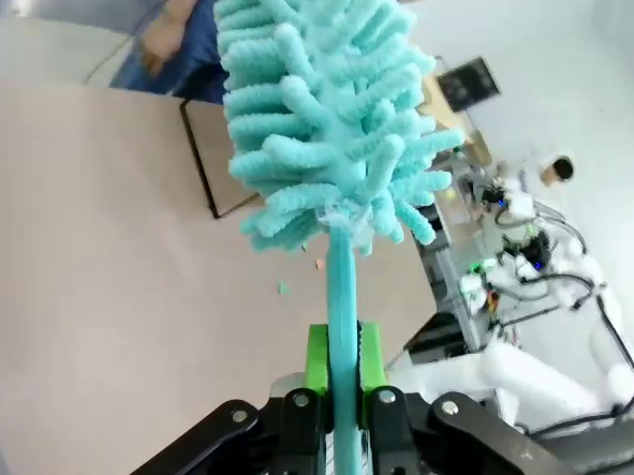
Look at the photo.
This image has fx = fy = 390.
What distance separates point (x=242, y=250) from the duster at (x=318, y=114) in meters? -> 0.52 m
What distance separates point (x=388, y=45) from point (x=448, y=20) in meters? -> 3.04 m
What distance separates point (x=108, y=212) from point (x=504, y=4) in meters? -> 3.03 m
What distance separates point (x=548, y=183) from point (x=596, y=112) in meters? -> 0.83 m
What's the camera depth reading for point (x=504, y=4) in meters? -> 2.30 m
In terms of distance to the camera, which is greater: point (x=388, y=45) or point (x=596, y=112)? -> point (x=596, y=112)
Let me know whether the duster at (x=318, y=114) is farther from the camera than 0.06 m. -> yes
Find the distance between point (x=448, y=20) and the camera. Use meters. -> 2.51 m
